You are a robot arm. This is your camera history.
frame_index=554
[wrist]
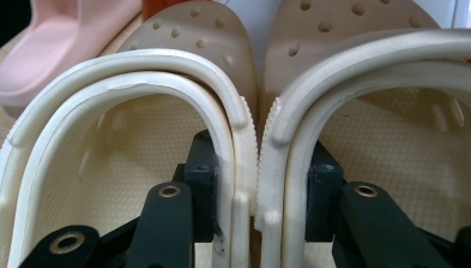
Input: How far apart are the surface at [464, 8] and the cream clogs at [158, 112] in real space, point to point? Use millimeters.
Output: Estimated: 284mm.
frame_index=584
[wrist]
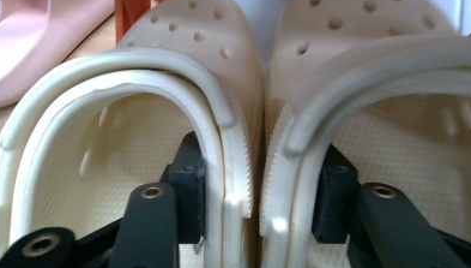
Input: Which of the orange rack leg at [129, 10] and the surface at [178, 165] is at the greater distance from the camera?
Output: The orange rack leg at [129, 10], I'd say.
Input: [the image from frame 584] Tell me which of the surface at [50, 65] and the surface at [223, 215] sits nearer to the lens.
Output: Looks like the surface at [223, 215].
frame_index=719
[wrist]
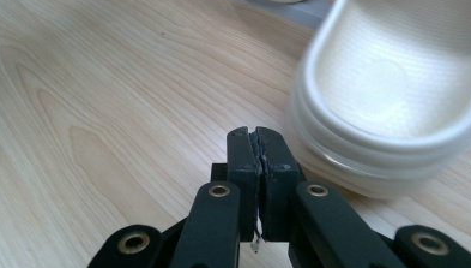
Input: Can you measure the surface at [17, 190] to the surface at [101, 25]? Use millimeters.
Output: I get 166mm.
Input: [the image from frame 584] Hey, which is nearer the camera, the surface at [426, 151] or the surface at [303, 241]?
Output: The surface at [303, 241], I think.
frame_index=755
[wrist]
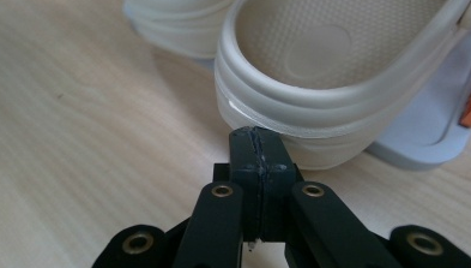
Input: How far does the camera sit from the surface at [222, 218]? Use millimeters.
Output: Roughly 61mm.
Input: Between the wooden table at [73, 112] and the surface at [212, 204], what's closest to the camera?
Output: The surface at [212, 204] is in front.
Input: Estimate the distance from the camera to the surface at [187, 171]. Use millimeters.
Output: The depth is 150mm.
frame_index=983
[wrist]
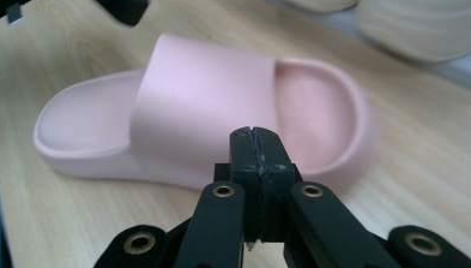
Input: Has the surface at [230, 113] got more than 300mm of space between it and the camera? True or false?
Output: False
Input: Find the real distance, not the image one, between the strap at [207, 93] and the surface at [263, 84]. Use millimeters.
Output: My estimate is 34mm.
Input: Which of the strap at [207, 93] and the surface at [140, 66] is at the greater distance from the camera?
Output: My answer is the surface at [140, 66].
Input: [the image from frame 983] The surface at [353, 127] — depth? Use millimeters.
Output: Estimated at 153mm.
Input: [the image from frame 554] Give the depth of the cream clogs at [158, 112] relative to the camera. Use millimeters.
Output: Close to 166mm.
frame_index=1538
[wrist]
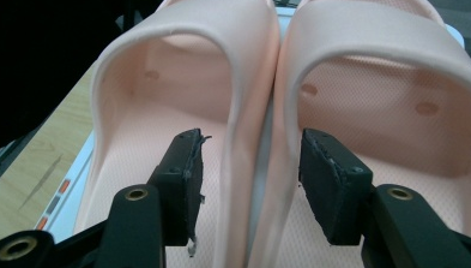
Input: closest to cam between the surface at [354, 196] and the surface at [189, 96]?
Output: The surface at [354, 196] is closer.
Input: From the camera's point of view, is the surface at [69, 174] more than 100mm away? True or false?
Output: True
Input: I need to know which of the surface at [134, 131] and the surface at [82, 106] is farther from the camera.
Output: The surface at [82, 106].
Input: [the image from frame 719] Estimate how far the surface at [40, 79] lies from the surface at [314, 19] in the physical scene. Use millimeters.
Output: Roughly 243mm.
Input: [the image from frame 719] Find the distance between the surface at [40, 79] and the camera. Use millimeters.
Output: Estimated at 227mm.
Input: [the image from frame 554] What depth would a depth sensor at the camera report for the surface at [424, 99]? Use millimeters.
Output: Close to 124mm.
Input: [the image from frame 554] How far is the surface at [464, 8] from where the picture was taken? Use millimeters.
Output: It's 239mm away.
